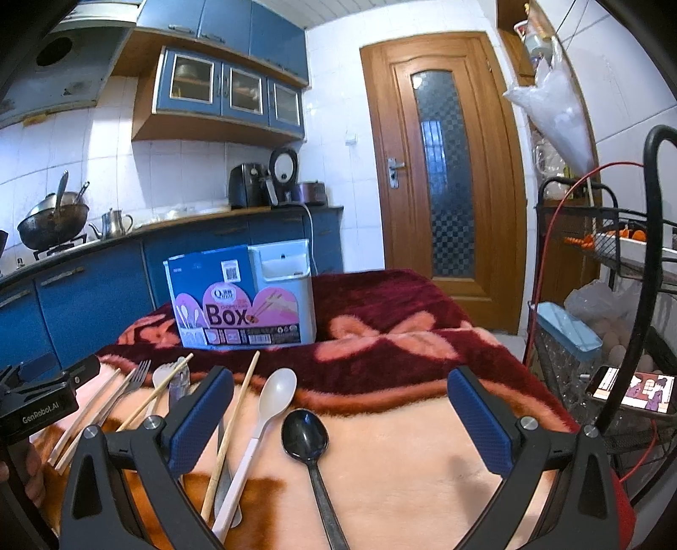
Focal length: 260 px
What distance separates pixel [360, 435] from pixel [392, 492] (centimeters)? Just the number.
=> 5.0
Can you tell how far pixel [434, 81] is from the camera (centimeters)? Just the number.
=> 106.7
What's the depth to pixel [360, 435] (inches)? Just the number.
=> 6.0
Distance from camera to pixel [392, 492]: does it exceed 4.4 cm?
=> yes
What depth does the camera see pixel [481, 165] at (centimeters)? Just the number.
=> 114.2
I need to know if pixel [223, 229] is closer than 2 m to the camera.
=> yes
